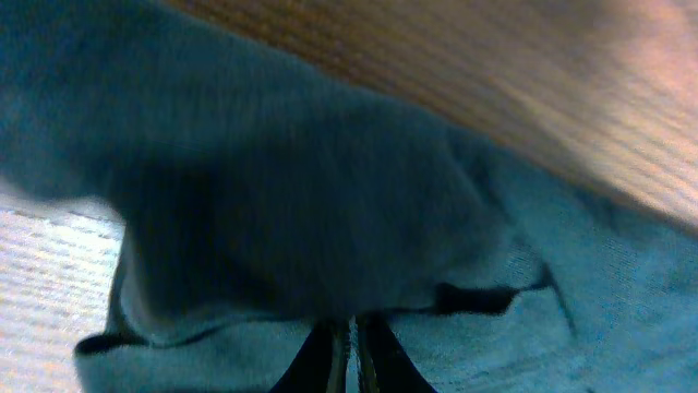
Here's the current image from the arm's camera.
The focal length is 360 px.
depth of point (199,177) -> 3.1 inches.
Quick one: how much further out is point (656,286) than point (226,51)? -> 1.5 inches.
So how far is point (387,70) from point (496,293)? -> 2.7 inches.
Tell me the distance between point (656,286) and point (199,177). -> 5.3 inches.
